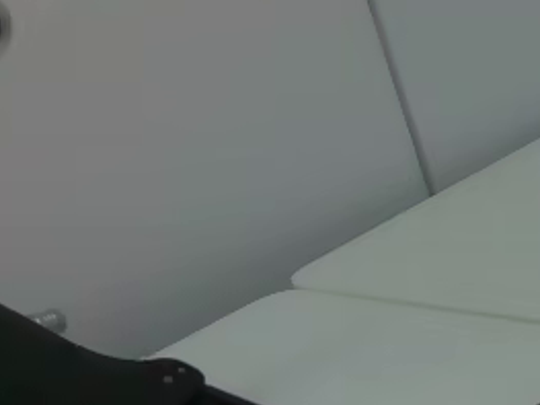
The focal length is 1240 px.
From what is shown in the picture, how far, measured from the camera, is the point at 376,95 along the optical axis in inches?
39.34

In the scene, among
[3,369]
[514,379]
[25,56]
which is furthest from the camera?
[25,56]

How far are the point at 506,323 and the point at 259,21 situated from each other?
0.356 metres

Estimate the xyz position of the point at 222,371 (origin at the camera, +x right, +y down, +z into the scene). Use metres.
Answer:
(-0.030, 0.106, 0.788)

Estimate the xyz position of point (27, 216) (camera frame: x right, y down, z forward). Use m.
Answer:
(-0.163, 0.010, 0.873)

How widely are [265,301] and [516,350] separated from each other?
28.3cm

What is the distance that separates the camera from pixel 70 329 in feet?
2.923

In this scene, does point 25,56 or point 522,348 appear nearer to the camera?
point 522,348

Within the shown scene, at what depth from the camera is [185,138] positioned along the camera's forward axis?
36.38 inches

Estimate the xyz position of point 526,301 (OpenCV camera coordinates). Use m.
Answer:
(0.149, 0.057, 0.711)

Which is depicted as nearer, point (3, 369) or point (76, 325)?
point (3, 369)

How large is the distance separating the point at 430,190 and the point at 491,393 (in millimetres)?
433

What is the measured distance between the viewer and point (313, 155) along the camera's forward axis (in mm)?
975

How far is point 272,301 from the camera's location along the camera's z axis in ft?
2.932

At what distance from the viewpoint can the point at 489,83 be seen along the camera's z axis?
41.35 inches

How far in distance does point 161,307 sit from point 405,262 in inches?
7.26

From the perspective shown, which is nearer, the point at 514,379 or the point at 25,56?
the point at 514,379

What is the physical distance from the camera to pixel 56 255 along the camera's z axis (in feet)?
2.900

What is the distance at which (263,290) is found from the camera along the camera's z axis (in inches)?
37.61

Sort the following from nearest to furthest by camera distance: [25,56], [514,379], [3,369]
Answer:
[3,369], [514,379], [25,56]

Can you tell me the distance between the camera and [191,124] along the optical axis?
3.039ft

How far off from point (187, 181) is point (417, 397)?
34.0cm

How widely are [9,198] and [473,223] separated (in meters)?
0.323
